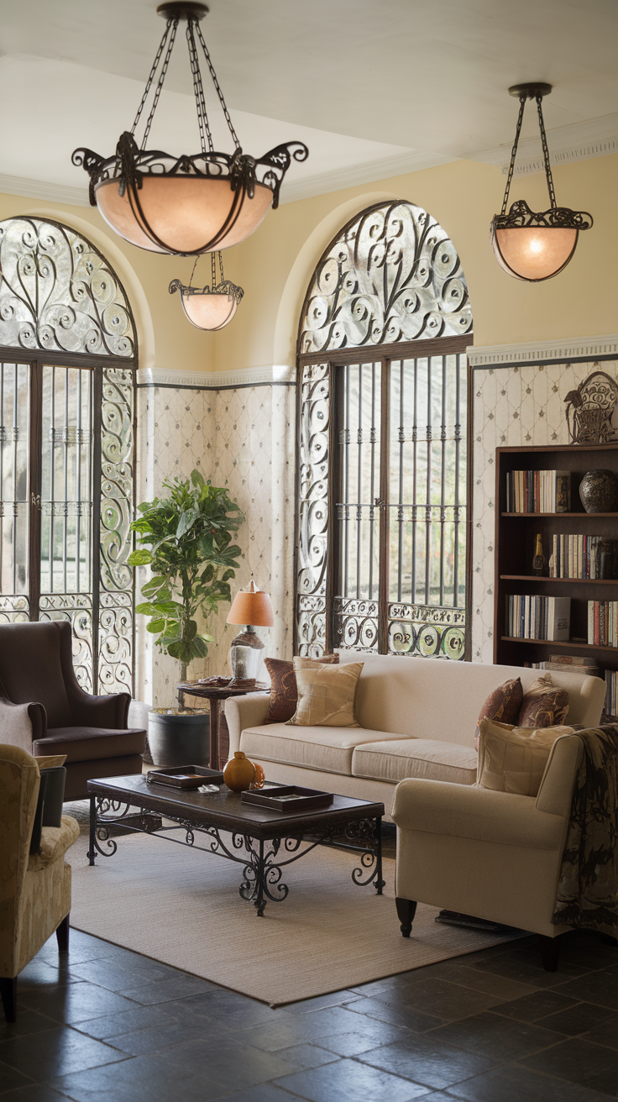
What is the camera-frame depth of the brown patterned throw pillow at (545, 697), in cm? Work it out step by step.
Edge pixels: (546, 672), (546, 727)
Actual size parallel to the image plane ≈ 26.3 cm
Apparent size = 727 - 672 = 55 px
Focal length ≈ 1180 px
Distance from the camera = focal length × actual size / apparent size = 1180 × 26.3 / 55 = 564.3 cm
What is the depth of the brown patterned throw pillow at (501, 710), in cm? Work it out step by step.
Edge pixels: (518, 677), (476, 750)
Actual size parallel to the image plane ≈ 41.7 cm
Apparent size = √((518 - 476)² + (750 - 677)²) = 84 px
Distance from the camera = focal length × actual size / apparent size = 1180 × 41.7 / 84 = 585.8 cm
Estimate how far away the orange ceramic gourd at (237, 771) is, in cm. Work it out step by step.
Edge pixels: (239, 751), (239, 792)
Actual size parallel to the image plane ≈ 19.9 cm
Apparent size = 792 - 751 = 41 px
Distance from the camera = focal length × actual size / apparent size = 1180 × 19.9 / 41 = 572.7 cm
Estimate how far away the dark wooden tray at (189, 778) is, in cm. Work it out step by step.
Edge pixels: (146, 780), (223, 774)
Actual size parallel to the image plane ≈ 38.9 cm
Apparent size = √((223 - 146)² + (780 - 774)²) = 77 px
Distance from the camera = focal length × actual size / apparent size = 1180 × 38.9 / 77 = 596.1 cm
